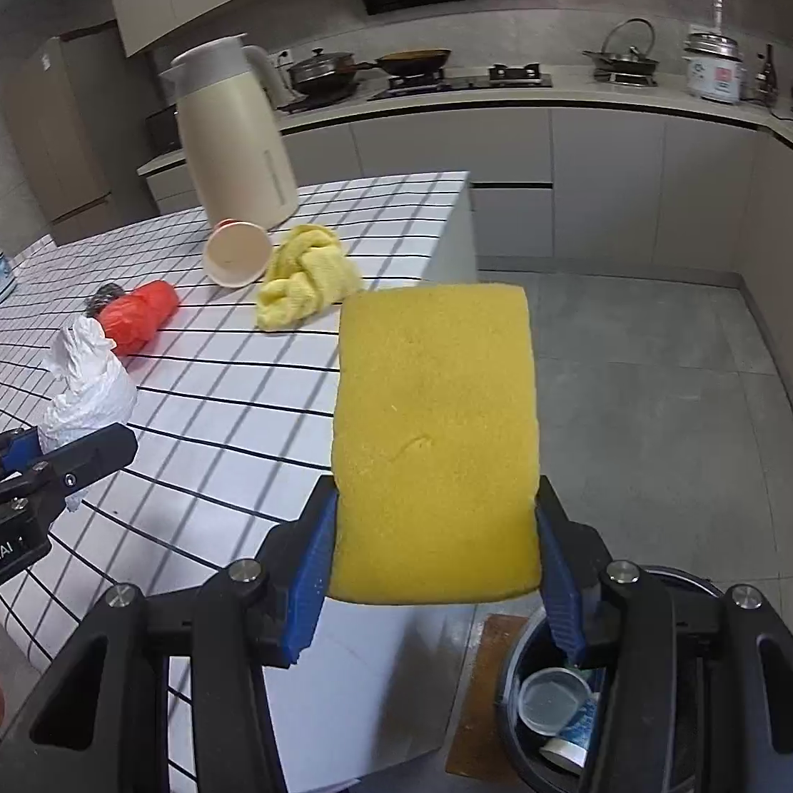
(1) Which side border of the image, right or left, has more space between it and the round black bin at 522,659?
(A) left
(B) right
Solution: A
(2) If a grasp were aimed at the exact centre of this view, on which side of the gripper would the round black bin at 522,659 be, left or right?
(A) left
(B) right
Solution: B
